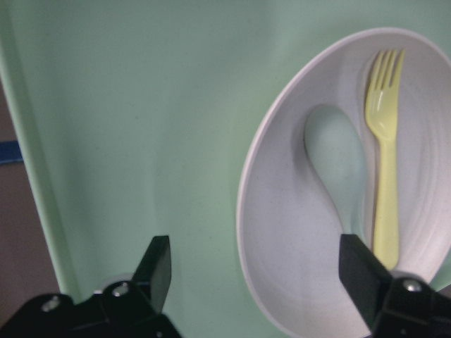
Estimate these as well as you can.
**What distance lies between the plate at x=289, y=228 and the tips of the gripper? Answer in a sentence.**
I estimate 54 millimeters.

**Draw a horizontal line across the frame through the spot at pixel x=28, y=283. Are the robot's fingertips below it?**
No.

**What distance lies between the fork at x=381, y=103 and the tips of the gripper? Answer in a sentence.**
I estimate 129 millimeters.

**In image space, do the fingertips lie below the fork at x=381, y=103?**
Yes.

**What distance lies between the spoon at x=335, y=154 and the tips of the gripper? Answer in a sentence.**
I estimate 77 millimeters.

